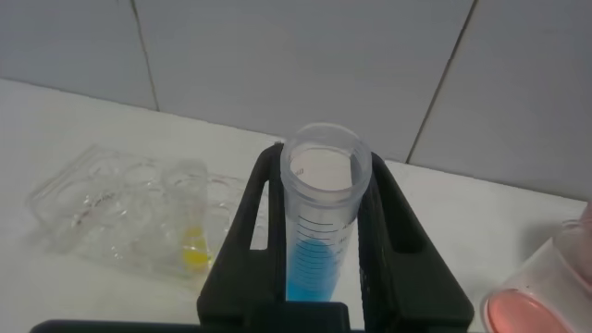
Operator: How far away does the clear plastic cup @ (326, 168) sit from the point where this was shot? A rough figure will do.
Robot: Looks like 11 cm.
